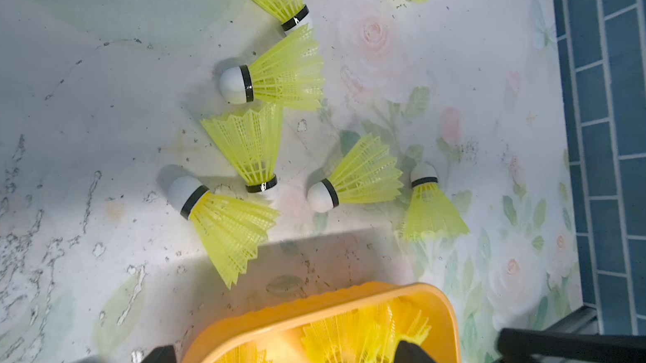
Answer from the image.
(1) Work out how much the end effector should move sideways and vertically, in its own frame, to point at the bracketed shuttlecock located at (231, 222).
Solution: Left: 3.8 cm / down: 2.1 cm
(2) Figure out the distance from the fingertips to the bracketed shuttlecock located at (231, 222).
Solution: 11.2 cm
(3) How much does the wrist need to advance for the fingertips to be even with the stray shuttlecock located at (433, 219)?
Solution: 17.6 cm
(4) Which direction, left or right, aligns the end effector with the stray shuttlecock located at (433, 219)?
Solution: Right
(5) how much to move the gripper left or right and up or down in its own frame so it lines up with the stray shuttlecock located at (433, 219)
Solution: Right: 14.9 cm / down: 6.5 cm
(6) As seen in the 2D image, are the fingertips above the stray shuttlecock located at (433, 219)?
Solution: No
